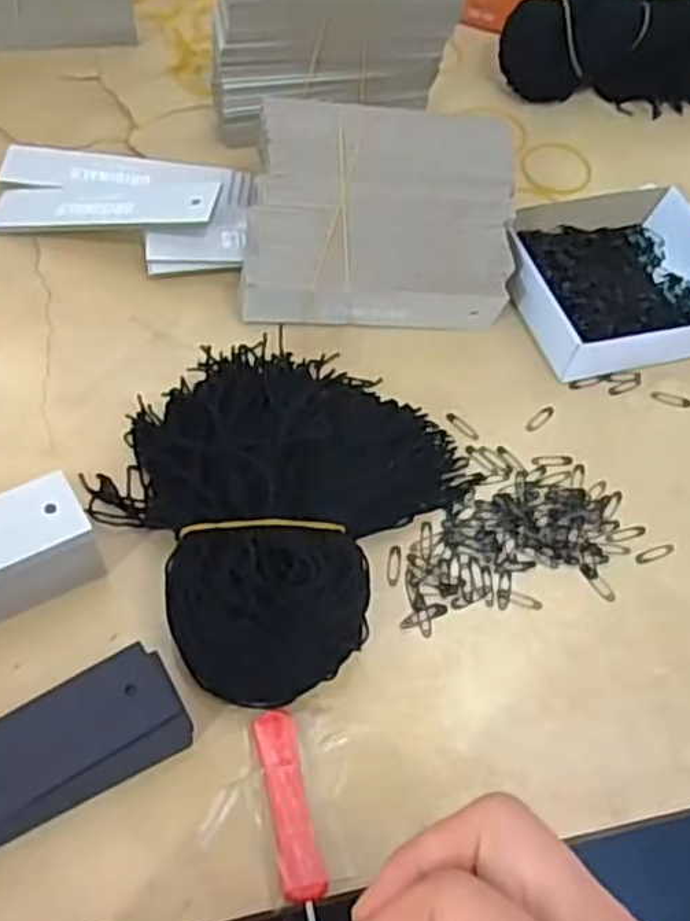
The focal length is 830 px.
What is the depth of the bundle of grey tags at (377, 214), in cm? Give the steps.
Edges: (249, 212), (513, 212)
Actual size ≈ 13.4 cm
Size in the image = 513 - 249 = 264 px
Distance from the camera = focal length · actual size / size in the image = 830 · 13.4 / 264 = 42.1 cm
